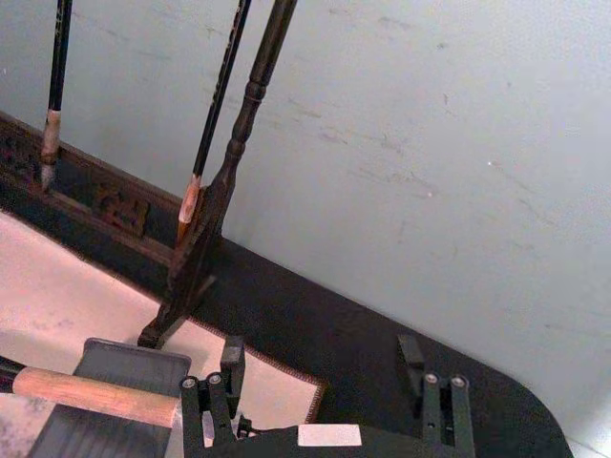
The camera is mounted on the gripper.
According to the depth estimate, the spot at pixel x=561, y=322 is 40.5 cm from the camera.
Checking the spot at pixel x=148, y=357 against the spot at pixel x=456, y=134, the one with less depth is the spot at pixel x=148, y=357.
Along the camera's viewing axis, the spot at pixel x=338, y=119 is 39.4 cm out.
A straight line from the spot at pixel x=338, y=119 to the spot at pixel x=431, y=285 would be 21.4 cm long.
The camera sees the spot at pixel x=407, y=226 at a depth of 41.4 cm.
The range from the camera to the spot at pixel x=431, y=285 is 42.9 cm.
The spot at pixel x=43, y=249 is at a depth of 34.0 cm.
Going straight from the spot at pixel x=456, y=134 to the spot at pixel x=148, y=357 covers 33.1 cm.
